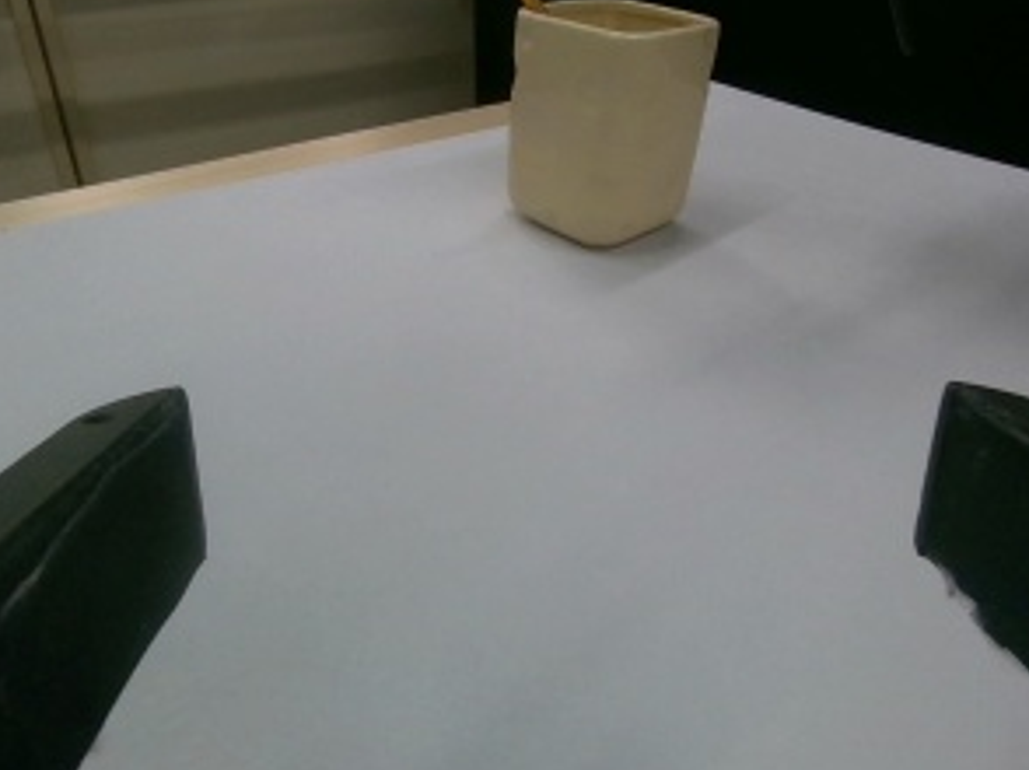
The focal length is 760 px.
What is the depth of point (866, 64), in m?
0.968
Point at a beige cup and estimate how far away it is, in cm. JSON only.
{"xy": [610, 113], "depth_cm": 36.2}
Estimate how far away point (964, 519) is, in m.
0.089
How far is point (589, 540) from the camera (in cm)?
23.9
